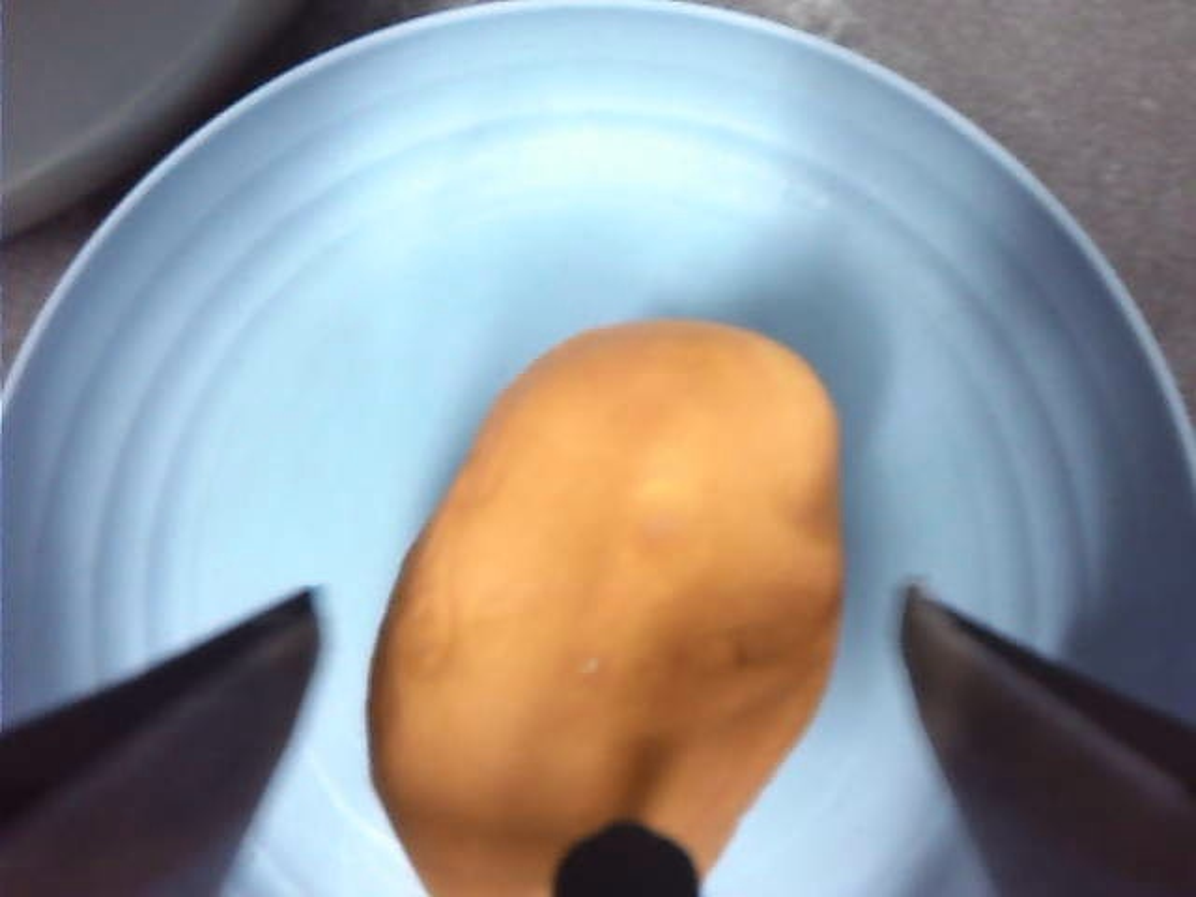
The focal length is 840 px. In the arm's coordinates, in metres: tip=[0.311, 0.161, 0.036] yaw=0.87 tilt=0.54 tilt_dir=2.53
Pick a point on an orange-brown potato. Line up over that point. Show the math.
Orange-brown potato: pixel (612, 625)
Where the gripper would land: (612, 608)
Error right in the image ≈ 0.001 m
Error up in the image ≈ -0.002 m
Image right, in the arm's axes = (cos(yaw), sin(yaw)) = (cos(0.87), sin(0.87)) = (0.645, 0.764)
Image up, in the arm's axes = (-sin(yaw), cos(yaw)) = (-0.764, 0.645)
Move = error right · image right + error up · image up = 0.001 · (0.645, 0.764) + (-0.002) · (-0.764, 0.645) = (0.002, -0.001) m
Goal = tip + move = (0.311, 0.161) + (0.002, -0.001) = (0.313, 0.160) m
Distance to move = √(0.002² + (-0.001)²) = 0.002 m
Lined up before the move (within 0.02 m)? 0.002 < 0.02, so yes
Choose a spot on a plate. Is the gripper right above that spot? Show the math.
Plate: pixel (258, 374)
Where the gripper would land: (612, 608)
Error right in the image ≈ -0.068 m
Error up in the image ≈ 0.042 m
Image right, in the arm's axes = (cos(yaw), sin(yaw)) = (cos(0.87), sin(0.87)) = (0.645, 0.764)
Image up, in the arm's axes = (-sin(yaw), cos(yaw)) = (-0.764, 0.645)
Move = error right · image right + error up · image up = -0.068 · (0.645, 0.764) + 0.042 · (-0.764, 0.645) = (-0.076, -0.025) m
Goal = tip + move = (0.311, 0.161) + (-0.076, -0.025) = (0.235, 0.136) m
Distance to move = √((-0.076)² + (-0.025)²) = 0.080 m
Lined up (within 0.02 m)? 0.080 ≥ 0.02, so no
